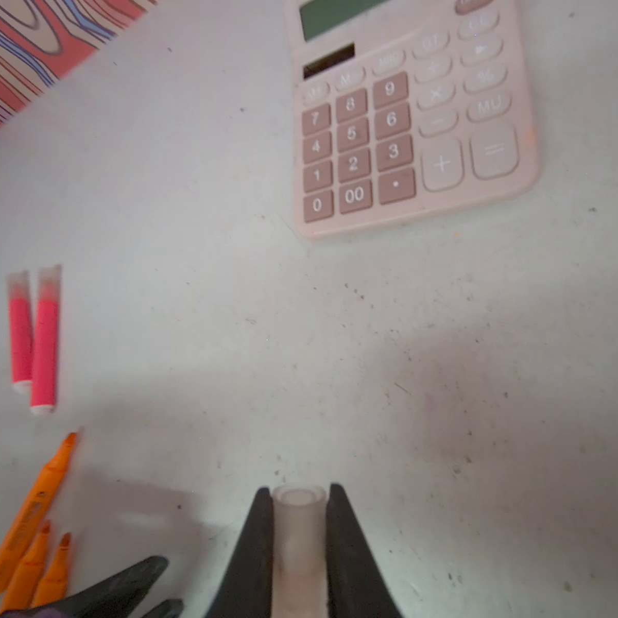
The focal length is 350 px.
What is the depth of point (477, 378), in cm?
14.7
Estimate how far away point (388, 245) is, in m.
0.182
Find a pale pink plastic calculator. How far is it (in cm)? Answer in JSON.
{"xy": [416, 140], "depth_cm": 17.2}
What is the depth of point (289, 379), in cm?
18.9
